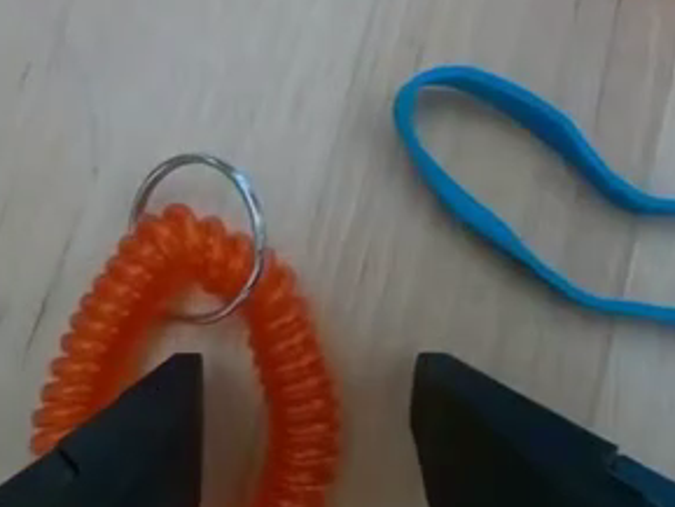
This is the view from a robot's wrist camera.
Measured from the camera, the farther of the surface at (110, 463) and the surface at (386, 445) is the surface at (386, 445).
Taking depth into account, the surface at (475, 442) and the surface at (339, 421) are 26 millimetres apart.
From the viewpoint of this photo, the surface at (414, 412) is 109 millimetres away.
